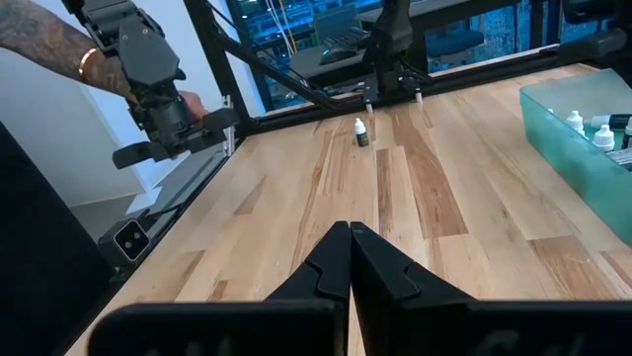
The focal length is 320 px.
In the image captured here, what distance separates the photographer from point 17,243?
1.202 ft

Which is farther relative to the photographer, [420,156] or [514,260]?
[420,156]

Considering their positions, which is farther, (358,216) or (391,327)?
(358,216)

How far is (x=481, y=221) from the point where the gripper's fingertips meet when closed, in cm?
24.8

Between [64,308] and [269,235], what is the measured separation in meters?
0.264

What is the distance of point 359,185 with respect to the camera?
42.3cm

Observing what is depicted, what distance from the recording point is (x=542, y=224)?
0.928ft

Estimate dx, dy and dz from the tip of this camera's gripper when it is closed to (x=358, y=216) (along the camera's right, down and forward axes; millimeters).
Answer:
(35, 24, 260)

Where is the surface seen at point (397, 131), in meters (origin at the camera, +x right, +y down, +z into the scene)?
(0.133, -0.082, 0.544)

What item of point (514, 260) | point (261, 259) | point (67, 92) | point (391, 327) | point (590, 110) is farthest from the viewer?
point (67, 92)

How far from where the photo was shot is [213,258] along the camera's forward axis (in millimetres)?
369

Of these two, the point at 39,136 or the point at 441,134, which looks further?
the point at 39,136

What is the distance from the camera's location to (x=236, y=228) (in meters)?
0.412

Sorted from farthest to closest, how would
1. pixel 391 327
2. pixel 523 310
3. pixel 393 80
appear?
pixel 393 80
pixel 391 327
pixel 523 310

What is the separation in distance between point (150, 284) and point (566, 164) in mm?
461

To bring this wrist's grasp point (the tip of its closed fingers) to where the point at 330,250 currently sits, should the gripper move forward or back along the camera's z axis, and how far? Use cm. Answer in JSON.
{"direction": "back", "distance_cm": 2.8}

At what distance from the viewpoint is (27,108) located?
2.308 meters

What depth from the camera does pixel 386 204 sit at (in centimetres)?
36.9

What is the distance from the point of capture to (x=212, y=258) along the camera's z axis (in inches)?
14.55

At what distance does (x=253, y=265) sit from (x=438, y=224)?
197 mm

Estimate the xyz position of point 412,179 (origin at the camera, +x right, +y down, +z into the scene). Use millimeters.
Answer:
(116, 0, 399)

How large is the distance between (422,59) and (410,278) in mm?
981

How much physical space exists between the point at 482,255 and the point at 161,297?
1.053 ft

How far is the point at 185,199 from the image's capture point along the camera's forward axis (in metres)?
0.569

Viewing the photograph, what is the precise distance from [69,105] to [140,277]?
2573 mm

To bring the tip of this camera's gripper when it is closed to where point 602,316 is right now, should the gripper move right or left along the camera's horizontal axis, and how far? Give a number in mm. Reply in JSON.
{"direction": "right", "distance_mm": 21}

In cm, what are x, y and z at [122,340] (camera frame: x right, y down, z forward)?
(-2.2, 1.8, 3.5)
